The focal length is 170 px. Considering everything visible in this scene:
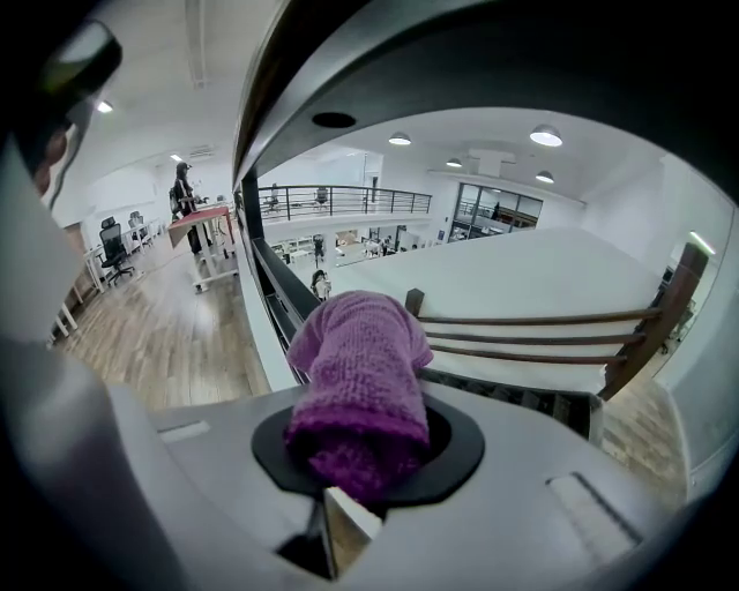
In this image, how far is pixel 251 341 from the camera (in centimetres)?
102.3

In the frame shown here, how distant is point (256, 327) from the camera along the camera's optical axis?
1.011 m

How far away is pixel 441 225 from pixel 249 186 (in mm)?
8099

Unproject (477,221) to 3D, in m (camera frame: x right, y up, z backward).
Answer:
(4.173, 2.870, -6.307)

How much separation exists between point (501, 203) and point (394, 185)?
4.144 meters

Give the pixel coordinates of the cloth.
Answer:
(358, 369)

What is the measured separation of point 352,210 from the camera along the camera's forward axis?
5.183 metres

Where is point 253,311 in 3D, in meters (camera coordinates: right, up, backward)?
(-0.918, -0.154, -1.139)

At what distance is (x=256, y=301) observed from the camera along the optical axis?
1.217 m

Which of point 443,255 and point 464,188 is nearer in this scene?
point 443,255

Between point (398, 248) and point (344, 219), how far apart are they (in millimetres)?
5004

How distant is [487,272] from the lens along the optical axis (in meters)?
1.308

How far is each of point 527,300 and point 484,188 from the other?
688.1 centimetres

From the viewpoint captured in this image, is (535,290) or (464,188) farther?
(464,188)

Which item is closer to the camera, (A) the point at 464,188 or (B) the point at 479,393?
(B) the point at 479,393

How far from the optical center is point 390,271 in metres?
2.201

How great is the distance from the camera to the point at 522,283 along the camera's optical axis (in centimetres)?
110.3

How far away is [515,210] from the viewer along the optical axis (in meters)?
5.028
